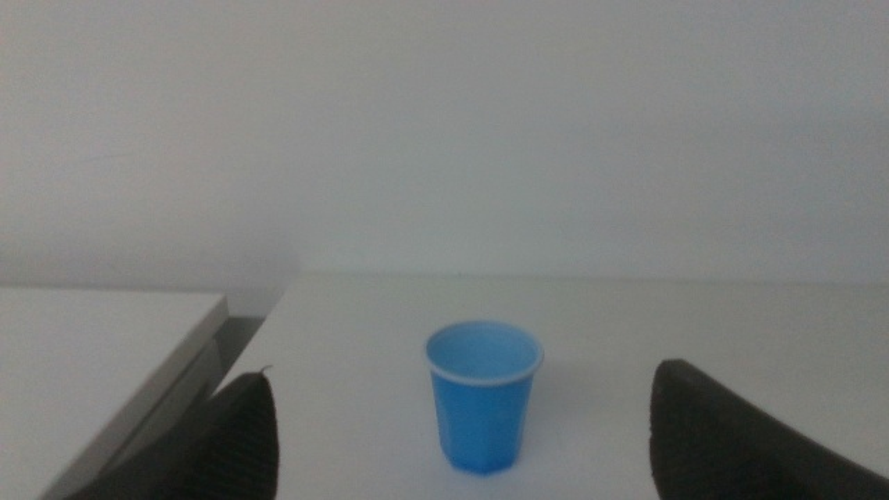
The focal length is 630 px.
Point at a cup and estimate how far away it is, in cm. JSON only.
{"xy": [484, 396], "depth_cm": 35.2}
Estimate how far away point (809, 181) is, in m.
0.598
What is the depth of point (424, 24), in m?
0.557
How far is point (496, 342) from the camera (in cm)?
40.3
